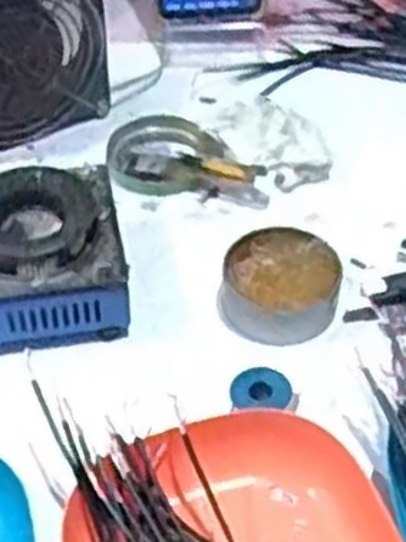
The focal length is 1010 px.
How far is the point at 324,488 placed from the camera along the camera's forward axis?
0.466 metres

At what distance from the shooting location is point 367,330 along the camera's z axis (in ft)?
1.786

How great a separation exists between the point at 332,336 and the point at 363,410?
51 millimetres

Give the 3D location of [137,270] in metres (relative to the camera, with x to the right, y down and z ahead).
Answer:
(-0.038, 0.000, 0.576)

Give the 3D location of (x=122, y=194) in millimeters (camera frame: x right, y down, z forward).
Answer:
(-49, -46, 613)

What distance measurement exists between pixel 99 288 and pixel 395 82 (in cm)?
27.6

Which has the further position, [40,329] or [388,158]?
[388,158]

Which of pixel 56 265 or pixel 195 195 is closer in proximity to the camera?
pixel 56 265

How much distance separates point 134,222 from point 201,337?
93mm

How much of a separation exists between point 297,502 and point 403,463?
0.052 m

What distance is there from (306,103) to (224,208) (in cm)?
10.4

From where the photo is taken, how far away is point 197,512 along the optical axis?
463 mm

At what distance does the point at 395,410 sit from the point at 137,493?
0.415 ft

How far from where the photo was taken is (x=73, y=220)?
52.2cm

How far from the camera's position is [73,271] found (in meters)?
0.518

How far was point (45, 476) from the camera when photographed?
486 mm

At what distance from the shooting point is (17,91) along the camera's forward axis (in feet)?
2.083

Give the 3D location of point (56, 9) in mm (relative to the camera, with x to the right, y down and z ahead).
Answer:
(-88, -157, 617)

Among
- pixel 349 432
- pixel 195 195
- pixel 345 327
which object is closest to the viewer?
pixel 349 432

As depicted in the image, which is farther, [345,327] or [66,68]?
[66,68]

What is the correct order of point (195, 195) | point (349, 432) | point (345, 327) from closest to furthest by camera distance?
point (349, 432), point (345, 327), point (195, 195)

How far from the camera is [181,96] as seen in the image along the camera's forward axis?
2.237 ft

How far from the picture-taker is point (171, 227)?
1.976 ft
